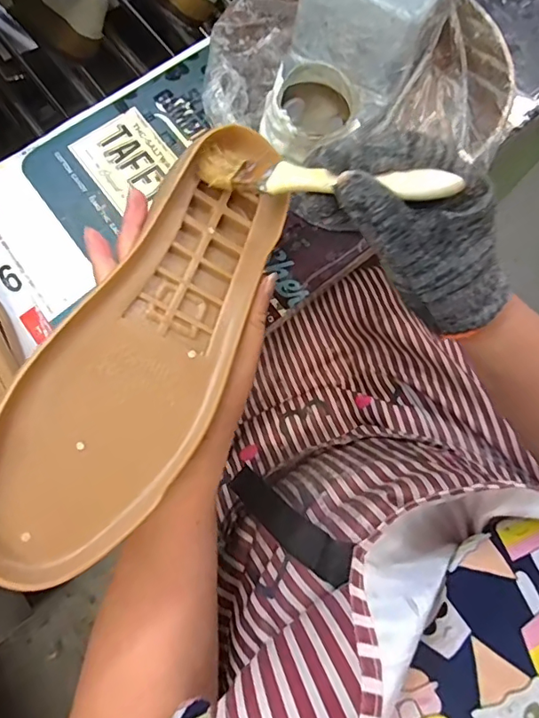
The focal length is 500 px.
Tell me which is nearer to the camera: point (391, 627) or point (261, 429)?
point (391, 627)

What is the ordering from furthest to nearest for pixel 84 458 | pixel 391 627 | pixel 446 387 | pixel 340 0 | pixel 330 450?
pixel 446 387 → pixel 330 450 → pixel 340 0 → pixel 84 458 → pixel 391 627

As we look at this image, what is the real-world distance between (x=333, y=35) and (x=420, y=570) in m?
0.38

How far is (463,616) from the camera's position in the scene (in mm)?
250

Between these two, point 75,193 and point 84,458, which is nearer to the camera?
point 84,458

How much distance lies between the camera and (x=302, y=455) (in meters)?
0.46

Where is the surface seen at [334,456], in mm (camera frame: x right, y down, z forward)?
(55, 79, 446)

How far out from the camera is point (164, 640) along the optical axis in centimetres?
31.2

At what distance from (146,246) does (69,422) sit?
0.326ft

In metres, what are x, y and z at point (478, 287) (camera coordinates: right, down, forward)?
(0.111, -0.040, 0.264)

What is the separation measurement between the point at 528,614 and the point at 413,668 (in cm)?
5.5

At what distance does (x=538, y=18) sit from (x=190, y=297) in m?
0.50

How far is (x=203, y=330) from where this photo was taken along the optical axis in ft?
0.94

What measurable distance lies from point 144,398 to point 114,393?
15mm

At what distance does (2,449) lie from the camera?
9.19 inches

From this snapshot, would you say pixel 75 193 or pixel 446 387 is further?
pixel 446 387

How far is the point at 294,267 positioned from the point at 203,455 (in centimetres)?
17.8

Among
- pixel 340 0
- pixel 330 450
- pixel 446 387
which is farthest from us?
pixel 446 387

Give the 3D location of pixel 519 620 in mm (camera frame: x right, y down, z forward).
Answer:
(106, 109, 235)

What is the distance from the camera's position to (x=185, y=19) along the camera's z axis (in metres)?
0.50

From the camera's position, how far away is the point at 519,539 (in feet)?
0.86

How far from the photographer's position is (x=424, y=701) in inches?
9.04

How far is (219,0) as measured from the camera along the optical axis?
0.52 metres
